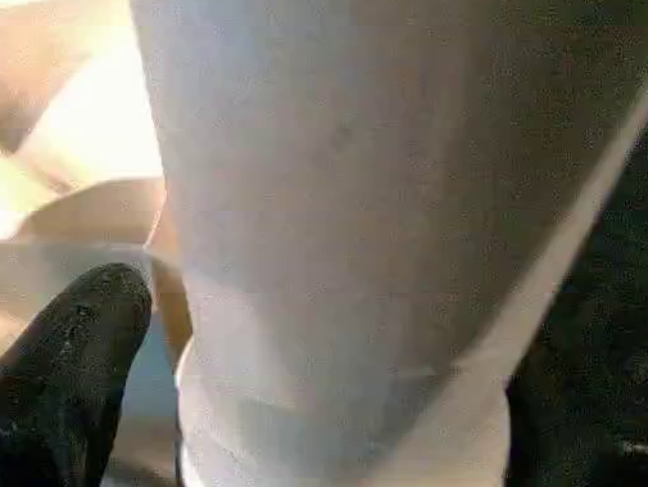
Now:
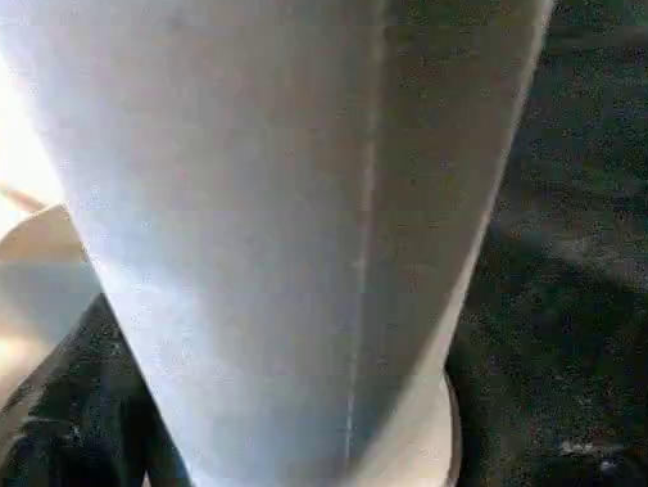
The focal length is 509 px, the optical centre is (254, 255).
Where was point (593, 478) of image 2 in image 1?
on the gripper
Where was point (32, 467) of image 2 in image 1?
on the gripper
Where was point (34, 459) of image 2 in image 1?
on the gripper
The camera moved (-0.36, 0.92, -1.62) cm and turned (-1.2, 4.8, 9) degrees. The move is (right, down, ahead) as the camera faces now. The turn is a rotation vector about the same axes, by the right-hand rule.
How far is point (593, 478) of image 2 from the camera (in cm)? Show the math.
Same point in image 1: it moves with the camera, so can't triangulate
Estimated depth ≈ 5.9 cm
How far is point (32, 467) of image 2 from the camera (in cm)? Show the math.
Same point in image 1: it moves with the camera, so can't triangulate
Estimated depth ≈ 6.5 cm
